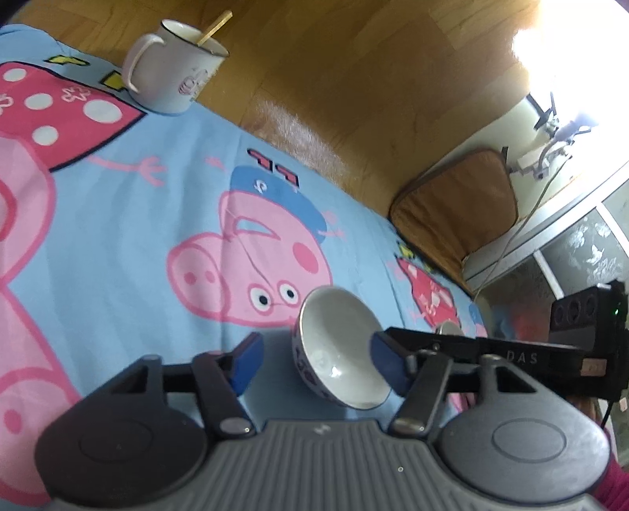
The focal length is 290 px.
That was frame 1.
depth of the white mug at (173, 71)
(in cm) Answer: approx. 21.1 cm
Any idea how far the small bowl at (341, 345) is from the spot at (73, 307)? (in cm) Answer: approx. 18.0 cm
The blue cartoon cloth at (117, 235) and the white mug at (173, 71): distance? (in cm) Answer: approx. 18.5 cm
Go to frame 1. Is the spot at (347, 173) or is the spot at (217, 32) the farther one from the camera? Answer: the spot at (347, 173)
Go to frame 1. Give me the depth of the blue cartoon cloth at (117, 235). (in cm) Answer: approx. 14.9 cm
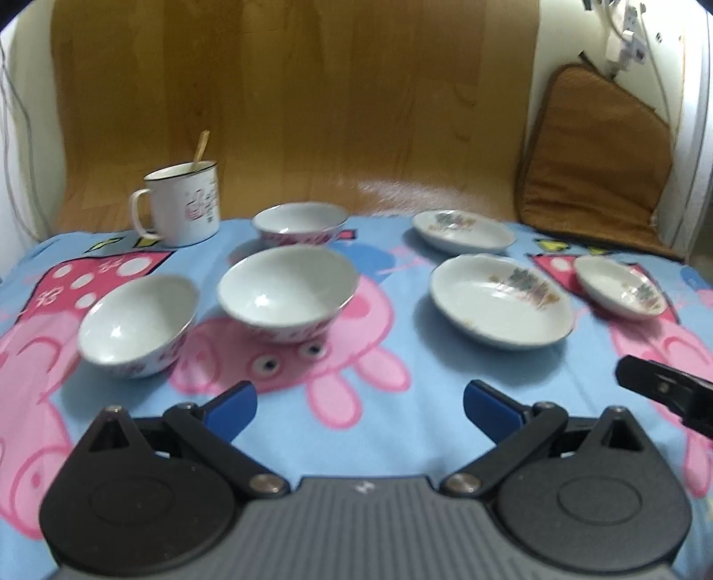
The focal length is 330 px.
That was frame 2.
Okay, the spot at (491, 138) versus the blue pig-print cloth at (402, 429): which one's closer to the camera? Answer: the blue pig-print cloth at (402, 429)
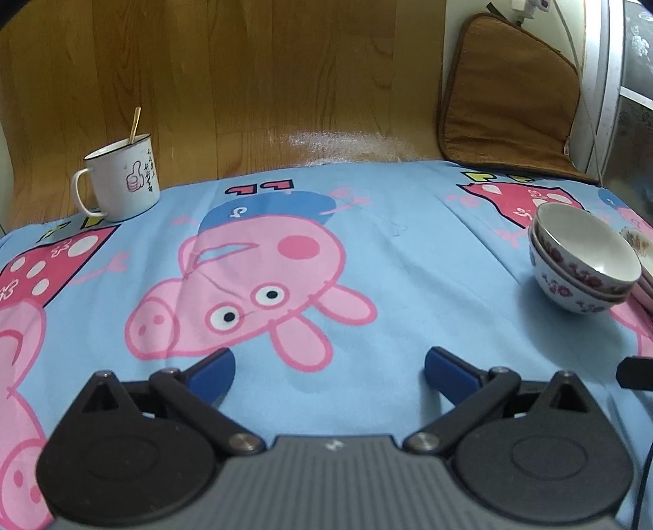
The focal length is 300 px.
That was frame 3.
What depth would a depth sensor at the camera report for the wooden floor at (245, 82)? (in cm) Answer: approx. 35.2 cm
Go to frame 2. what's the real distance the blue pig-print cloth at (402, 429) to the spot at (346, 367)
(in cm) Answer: approx. 5.5 cm
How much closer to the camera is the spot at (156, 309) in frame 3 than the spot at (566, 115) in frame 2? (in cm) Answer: 20.4 cm
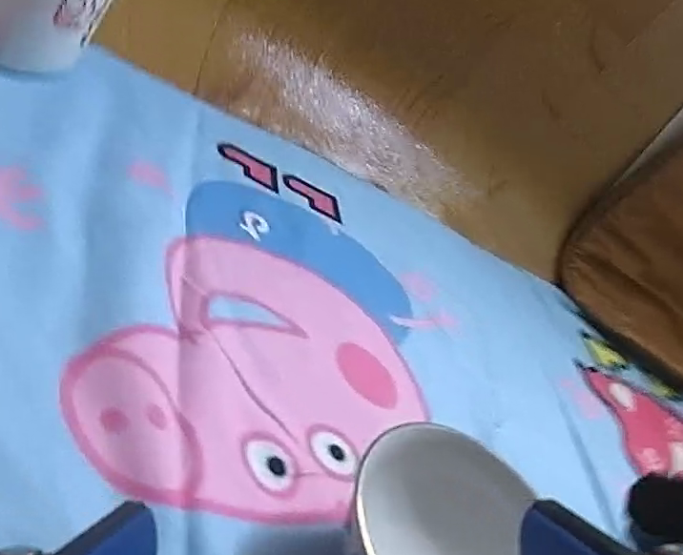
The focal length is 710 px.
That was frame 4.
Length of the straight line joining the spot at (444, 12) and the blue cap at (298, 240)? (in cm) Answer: approx. 23.3 cm
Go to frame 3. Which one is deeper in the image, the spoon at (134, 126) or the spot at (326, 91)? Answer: the spot at (326, 91)
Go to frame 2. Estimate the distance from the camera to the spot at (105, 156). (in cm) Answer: approx. 37.6 cm
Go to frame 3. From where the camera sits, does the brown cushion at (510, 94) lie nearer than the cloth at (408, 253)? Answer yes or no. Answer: no
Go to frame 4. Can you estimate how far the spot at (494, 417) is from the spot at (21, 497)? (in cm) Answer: approx. 24.2 cm
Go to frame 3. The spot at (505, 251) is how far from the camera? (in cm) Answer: approx. 23.0 cm
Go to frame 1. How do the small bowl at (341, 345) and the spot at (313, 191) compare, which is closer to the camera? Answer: the small bowl at (341, 345)
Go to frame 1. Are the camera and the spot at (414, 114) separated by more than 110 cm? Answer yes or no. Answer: no
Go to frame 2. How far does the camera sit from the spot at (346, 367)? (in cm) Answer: approx. 20.4 cm
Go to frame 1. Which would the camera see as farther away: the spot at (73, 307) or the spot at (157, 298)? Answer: the spot at (157, 298)
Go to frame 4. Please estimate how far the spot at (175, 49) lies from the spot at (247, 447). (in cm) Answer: approx. 28.8 cm
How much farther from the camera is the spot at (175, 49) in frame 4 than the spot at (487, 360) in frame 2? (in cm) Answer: 21.6 cm
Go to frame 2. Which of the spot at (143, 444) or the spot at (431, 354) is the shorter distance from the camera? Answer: the spot at (143, 444)
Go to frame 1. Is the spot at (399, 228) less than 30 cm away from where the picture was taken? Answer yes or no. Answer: no
